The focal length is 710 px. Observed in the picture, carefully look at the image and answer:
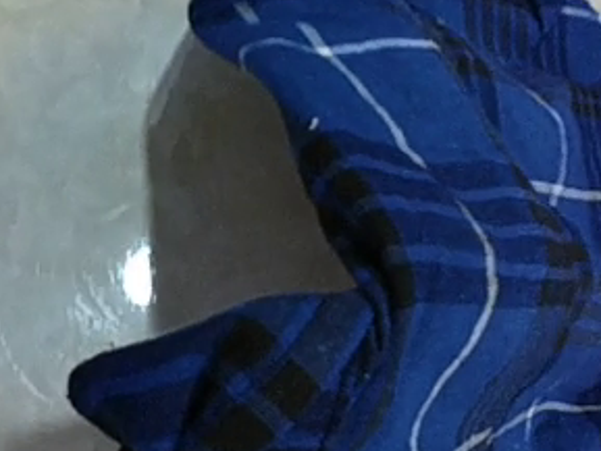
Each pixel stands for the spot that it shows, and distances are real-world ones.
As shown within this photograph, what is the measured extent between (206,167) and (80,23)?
0.083 meters

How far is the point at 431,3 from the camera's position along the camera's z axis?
329mm

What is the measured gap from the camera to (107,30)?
286 millimetres

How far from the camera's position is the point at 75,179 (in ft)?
0.885

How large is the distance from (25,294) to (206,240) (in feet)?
0.243

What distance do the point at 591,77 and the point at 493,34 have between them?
0.061 metres

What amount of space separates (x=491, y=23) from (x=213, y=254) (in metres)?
0.179

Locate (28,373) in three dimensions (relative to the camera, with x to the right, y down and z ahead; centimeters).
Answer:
(-10.0, 5.8, 25.0)

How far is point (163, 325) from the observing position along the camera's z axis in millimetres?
269

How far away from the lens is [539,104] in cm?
30.7

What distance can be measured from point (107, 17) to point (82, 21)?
11mm

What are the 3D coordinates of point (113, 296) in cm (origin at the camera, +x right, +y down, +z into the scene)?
(-7.1, 2.8, 26.5)

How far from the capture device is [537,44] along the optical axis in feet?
1.121

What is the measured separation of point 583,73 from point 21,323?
292mm

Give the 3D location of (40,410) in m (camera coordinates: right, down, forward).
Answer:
(-0.094, 0.072, 0.249)

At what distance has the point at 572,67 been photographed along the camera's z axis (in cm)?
34.4

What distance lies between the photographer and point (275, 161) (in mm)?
296

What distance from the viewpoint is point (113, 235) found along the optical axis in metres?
0.270
